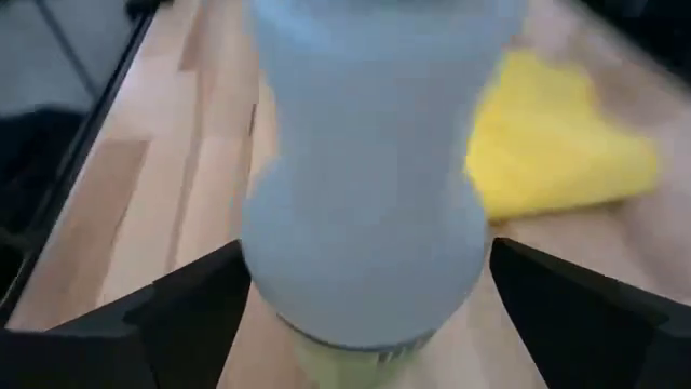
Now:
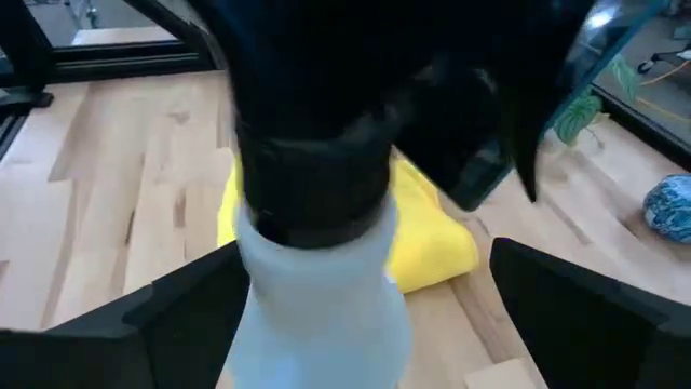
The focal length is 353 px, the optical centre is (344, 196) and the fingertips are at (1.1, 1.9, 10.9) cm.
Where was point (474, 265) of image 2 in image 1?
[649, 187]
